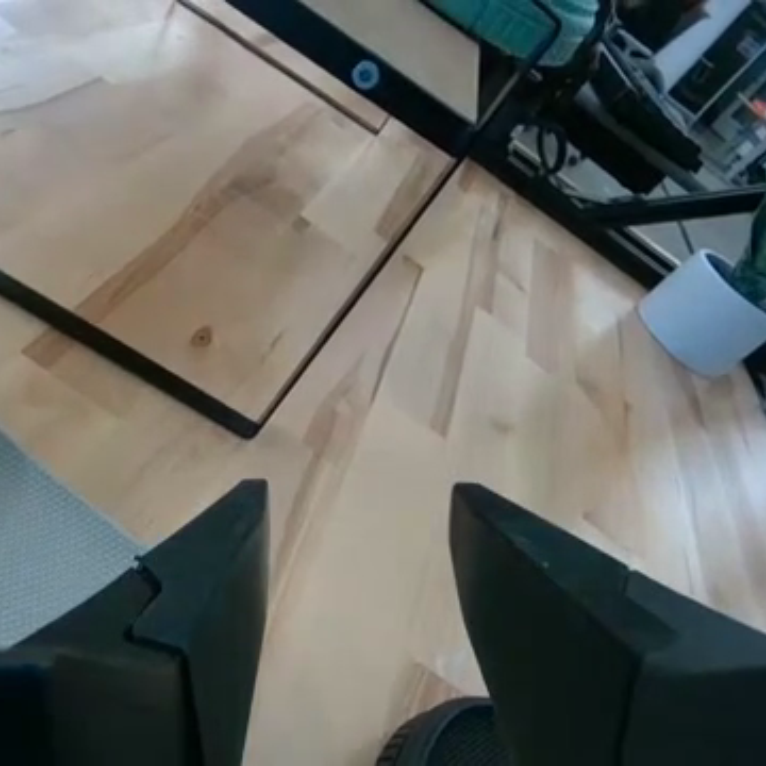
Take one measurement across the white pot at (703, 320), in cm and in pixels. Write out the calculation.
True size: about 9.3 cm
Edges: (669, 276), (747, 354)
Apparent size = sqrt((747 - 669)^2 + (354 - 276)^2) = 110 px
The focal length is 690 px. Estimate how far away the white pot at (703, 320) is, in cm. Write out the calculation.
Distance from the camera = focal length * true size / apparent size = 690 * 9.3 / 110 = 58.3 cm
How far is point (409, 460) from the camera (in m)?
0.29
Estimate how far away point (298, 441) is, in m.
0.26
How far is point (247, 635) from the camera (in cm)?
8.5
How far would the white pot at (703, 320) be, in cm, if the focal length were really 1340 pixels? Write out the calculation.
Distance from the camera = focal length * true size / apparent size = 1340 * 9.3 / 110 = 113.3 cm
